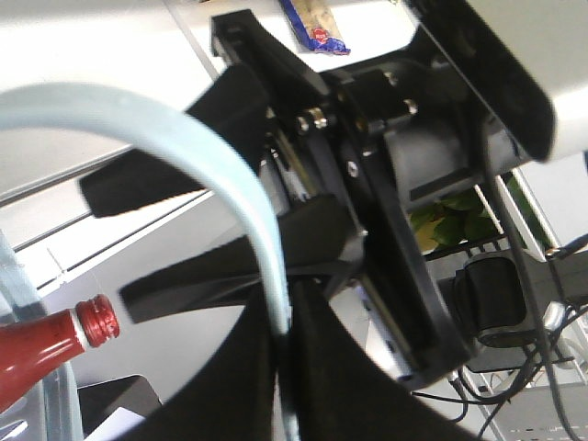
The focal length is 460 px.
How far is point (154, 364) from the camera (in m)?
1.113
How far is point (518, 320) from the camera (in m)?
0.439
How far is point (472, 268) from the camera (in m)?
0.465
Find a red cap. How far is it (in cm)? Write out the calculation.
Position in the image: (95, 312)
Endpoints: (89, 300), (107, 339)
Size in pixels = √((107 − 89)² + (339 − 300)²) = 43 px
True size ≈ 2.6 cm
Depth = focal length × true size / size in pixels = 460 × 2.6 / 43 = 27.8 cm
